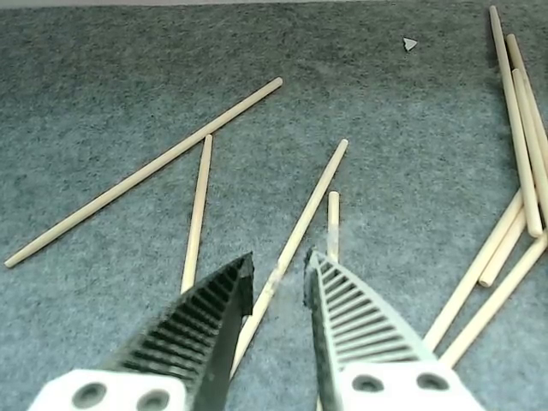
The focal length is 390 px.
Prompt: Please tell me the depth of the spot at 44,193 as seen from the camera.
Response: 19.8 cm.

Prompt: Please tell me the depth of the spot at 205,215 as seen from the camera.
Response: 19.6 cm.

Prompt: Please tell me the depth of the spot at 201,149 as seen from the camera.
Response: 21.5 cm.

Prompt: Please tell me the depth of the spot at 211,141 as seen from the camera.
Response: 21.7 cm.

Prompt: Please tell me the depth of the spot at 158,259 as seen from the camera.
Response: 18.6 cm.

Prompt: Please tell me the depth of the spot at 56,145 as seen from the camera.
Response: 21.1 cm.

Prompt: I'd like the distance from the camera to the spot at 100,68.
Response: 23.9 cm.

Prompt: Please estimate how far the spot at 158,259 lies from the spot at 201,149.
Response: 6.5 cm.

